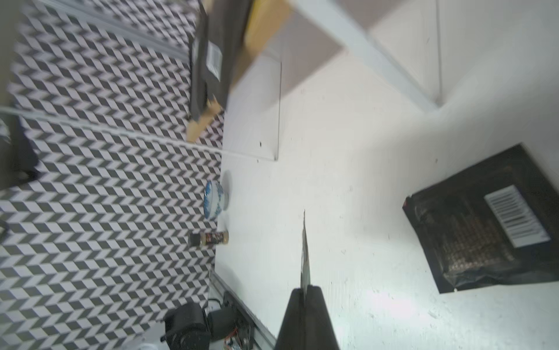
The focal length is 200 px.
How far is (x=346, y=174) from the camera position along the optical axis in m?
0.244

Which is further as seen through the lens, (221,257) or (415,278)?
(221,257)

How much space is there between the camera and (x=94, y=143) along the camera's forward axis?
22.27 inches

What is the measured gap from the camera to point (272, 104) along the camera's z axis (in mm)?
410

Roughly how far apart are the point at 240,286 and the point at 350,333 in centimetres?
30.2

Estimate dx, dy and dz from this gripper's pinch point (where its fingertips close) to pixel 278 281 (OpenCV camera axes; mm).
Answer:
(-20, 110, 242)

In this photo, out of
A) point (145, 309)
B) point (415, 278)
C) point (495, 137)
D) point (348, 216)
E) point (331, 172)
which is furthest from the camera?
point (331, 172)

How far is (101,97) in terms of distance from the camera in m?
0.584

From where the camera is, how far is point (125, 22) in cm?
60.1

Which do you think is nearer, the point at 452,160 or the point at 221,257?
the point at 452,160

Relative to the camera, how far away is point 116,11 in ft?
1.882

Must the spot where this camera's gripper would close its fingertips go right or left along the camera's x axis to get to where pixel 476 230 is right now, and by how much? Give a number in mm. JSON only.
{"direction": "right", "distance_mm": 133}

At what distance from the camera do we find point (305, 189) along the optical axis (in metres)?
0.303

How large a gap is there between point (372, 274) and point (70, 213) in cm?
75.8

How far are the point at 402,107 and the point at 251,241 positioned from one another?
14.22 inches

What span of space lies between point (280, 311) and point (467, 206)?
11.69 inches

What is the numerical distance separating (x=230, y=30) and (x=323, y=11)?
5.8 cm

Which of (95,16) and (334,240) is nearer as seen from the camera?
(334,240)

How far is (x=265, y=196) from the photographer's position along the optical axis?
400 mm

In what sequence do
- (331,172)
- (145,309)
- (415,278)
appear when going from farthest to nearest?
(331,172), (415,278), (145,309)

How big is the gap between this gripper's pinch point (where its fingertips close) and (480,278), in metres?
0.138

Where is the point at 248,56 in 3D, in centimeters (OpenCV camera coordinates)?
(-2.4, -6.8, 11.3)

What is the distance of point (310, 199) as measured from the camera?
291mm

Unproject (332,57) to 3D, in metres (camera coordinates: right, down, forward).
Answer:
(0.062, -0.169, 0.285)

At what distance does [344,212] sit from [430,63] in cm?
16.2

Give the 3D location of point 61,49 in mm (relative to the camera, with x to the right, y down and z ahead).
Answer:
(-637, -343, 546)

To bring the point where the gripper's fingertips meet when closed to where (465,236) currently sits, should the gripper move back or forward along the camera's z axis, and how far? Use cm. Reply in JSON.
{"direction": "forward", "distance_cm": 4.8}
